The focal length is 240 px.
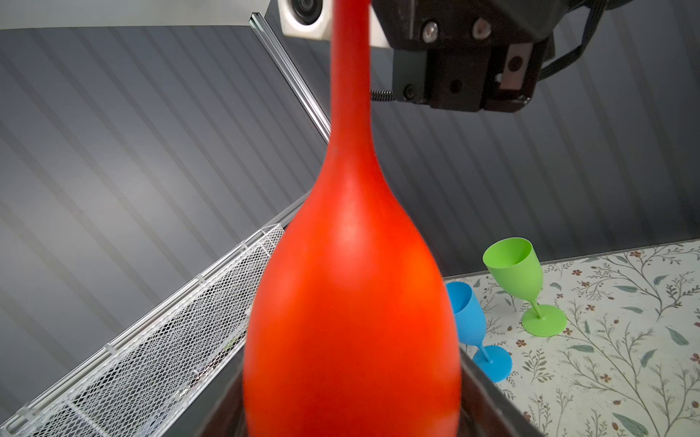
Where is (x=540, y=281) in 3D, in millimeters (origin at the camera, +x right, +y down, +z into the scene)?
(342, 105, 441)

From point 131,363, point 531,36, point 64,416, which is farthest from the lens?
point 131,363

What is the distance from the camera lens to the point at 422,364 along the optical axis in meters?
0.061

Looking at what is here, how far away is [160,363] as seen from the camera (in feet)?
1.136

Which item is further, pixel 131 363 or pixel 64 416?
pixel 131 363

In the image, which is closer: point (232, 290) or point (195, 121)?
point (232, 290)

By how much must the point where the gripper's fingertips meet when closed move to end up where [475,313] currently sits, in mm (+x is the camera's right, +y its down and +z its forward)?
(218, 101, 330)

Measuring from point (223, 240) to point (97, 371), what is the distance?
25.1cm

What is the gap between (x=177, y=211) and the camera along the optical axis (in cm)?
47.6

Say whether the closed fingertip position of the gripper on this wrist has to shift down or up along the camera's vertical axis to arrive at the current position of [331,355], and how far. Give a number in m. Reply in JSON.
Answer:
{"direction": "up", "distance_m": 0.021}

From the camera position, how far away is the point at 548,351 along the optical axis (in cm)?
44.1

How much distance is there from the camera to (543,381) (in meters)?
0.410

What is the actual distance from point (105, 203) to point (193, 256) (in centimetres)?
15.5

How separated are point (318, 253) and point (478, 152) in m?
0.655

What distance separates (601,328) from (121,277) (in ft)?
2.652

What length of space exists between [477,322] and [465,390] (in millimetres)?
409

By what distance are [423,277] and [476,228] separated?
0.732 metres

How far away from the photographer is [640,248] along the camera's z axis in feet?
1.588

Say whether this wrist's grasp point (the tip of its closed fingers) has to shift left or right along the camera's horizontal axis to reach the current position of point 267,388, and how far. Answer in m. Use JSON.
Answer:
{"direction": "left", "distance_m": 0.020}

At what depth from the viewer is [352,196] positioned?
6.2cm

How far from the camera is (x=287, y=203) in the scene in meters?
0.646

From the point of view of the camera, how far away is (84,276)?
0.373 metres

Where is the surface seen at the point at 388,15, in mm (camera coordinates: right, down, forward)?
(14, -70, 91)

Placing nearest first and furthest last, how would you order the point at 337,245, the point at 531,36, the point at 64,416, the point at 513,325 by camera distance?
the point at 337,245 < the point at 531,36 < the point at 64,416 < the point at 513,325

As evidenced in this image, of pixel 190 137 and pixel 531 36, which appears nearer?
pixel 531 36

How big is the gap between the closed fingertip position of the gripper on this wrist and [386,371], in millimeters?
41

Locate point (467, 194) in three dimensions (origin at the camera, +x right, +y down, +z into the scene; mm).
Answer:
(322, -63, 673)
